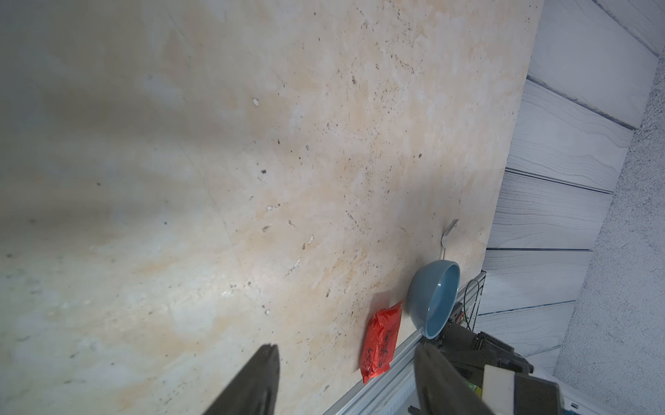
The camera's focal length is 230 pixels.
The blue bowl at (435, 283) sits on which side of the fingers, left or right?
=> Right
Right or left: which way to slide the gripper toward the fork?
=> Right
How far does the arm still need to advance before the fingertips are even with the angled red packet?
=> 0.124 m
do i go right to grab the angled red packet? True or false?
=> True
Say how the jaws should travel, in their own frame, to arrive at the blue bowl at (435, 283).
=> Right: 0.133 m, down: 0.134 m, forward: 0.192 m
